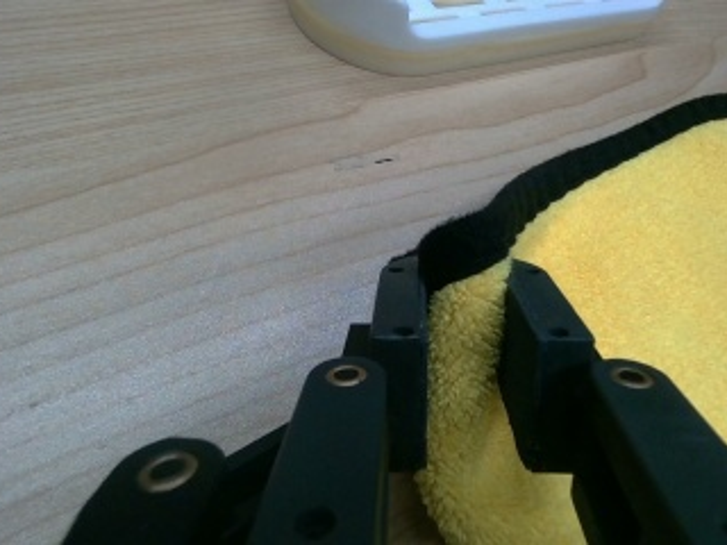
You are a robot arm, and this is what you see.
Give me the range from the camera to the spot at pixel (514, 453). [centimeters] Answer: 8.1
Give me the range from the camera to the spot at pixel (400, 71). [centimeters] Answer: 15.8
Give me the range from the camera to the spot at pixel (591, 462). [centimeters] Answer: 6.4
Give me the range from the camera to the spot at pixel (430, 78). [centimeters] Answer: 16.2
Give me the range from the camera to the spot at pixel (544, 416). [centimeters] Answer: 7.1
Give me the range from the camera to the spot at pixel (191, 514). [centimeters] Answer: 5.1
